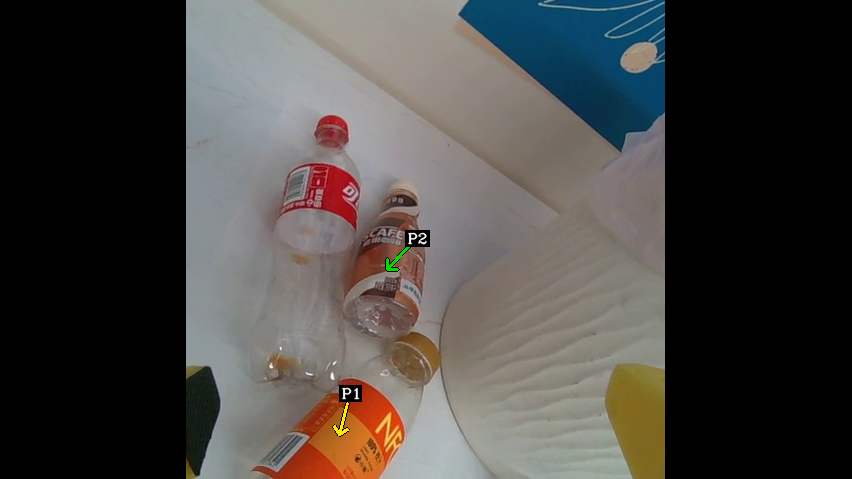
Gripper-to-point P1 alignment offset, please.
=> 3.8 cm to the left, 12.1 cm down
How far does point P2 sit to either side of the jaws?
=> 1.6 cm to the left
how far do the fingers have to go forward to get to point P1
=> 8.0 cm
